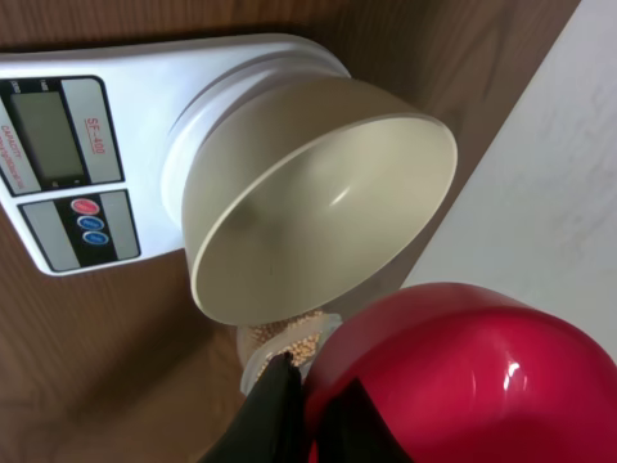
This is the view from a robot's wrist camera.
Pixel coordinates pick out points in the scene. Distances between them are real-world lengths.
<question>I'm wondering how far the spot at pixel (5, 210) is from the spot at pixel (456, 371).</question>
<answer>around 23.9 cm</answer>
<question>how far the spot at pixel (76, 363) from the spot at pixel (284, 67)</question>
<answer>around 34.7 cm</answer>
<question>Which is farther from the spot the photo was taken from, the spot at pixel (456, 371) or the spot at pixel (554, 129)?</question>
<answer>the spot at pixel (554, 129)</answer>
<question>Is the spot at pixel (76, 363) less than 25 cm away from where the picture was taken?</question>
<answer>no</answer>
